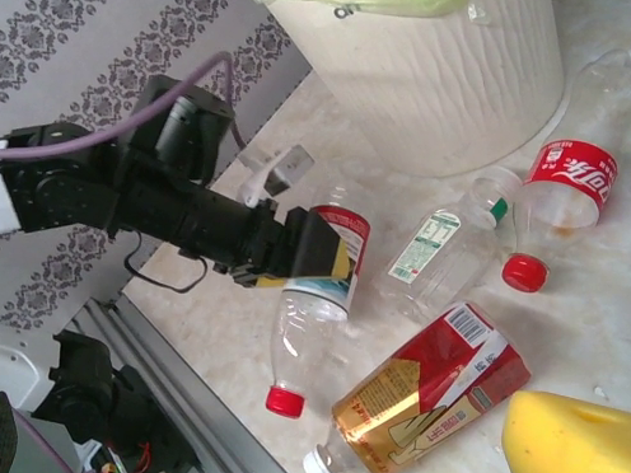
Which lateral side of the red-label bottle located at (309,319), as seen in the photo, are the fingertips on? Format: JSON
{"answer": "left"}
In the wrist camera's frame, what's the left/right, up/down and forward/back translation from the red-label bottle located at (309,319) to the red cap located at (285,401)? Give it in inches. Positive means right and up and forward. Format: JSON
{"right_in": -0.9, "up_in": -2.5, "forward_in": -0.9}
